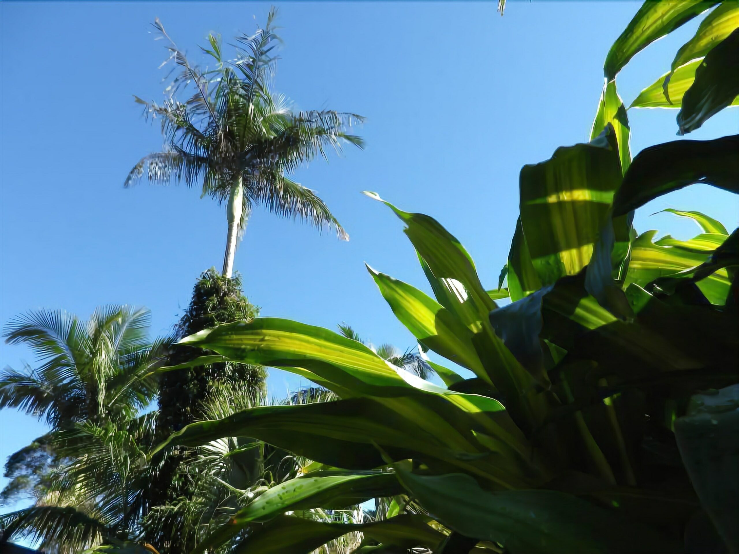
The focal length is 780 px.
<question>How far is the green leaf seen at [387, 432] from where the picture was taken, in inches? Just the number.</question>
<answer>43.7</answer>
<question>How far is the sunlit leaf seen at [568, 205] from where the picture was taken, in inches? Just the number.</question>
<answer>43.4</answer>
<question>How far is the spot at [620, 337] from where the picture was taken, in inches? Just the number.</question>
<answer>38.8</answer>
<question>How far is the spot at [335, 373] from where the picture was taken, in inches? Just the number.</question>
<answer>44.4</answer>
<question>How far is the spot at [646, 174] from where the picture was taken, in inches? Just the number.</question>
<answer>36.4</answer>
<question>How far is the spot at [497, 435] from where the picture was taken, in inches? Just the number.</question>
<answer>42.6</answer>
